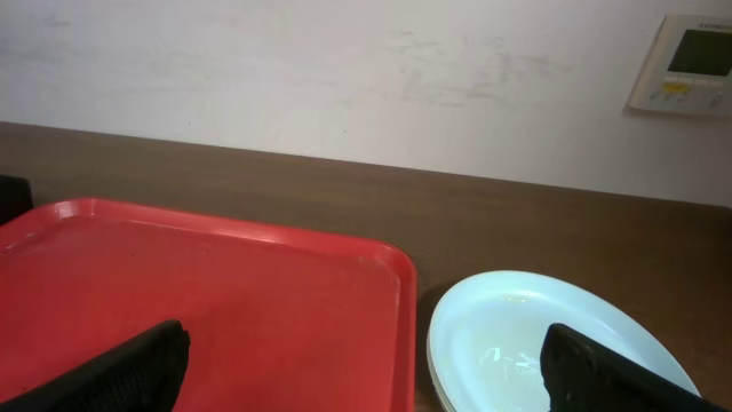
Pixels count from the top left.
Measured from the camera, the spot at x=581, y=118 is 21 inches away.
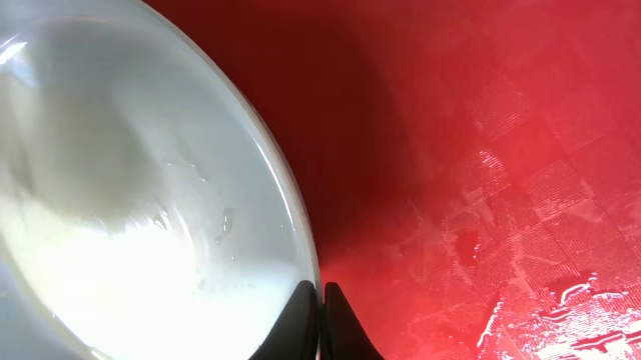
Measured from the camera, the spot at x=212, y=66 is 4 inches away.
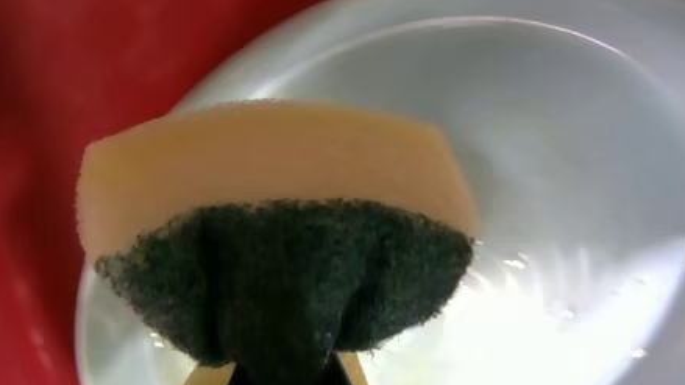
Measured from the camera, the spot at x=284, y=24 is 4 inches away.
